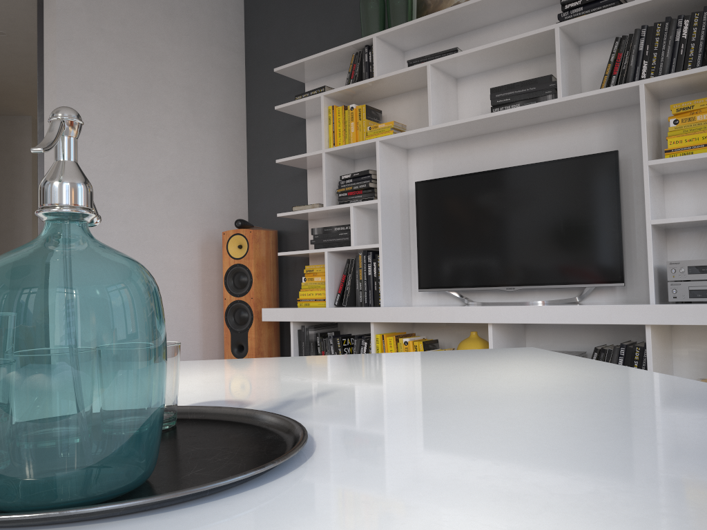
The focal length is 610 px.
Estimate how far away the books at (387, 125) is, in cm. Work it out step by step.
Edge pixels: (368, 127), (406, 128)
True size ≈ 22.3 cm
Size in pixels = √((406 − 368)² + (128 − 127)²) = 38 px
Depth = focal length × true size ÷ size in pixels = 610 × 22.3 ÷ 38 = 358.0 cm
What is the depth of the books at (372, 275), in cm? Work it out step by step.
Edge pixels: (371, 250), (372, 306)
True size ≈ 33.2 cm
Size in pixels = √((372 − 371)² + (306 − 250)²) = 56 px
Depth = focal length × true size ÷ size in pixels = 610 × 33.2 ÷ 56 = 361.6 cm
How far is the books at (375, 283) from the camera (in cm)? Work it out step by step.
Edge pixels: (375, 253), (376, 306)
True size ≈ 31.4 cm
Size in pixels = √((376 − 375)² + (306 − 253)²) = 53 px
Depth = focal length × true size ÷ size in pixels = 610 × 31.4 ÷ 53 = 361.4 cm
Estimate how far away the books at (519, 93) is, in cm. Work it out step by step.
Edge pixels: (490, 100), (556, 85)
True size ≈ 34.3 cm
Size in pixels = √((556 − 490)² + (100 − 85)²) = 68 px
Depth = focal length × true size ÷ size in pixels = 610 × 34.3 ÷ 68 = 307.7 cm
